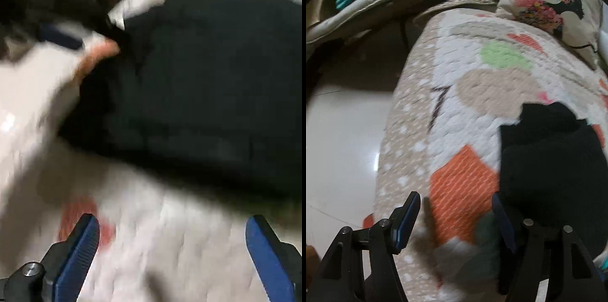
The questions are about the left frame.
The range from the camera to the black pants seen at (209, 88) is 14 cm.
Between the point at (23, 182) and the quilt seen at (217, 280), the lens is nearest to the quilt seen at (217, 280).
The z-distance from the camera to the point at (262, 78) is 13 cm.
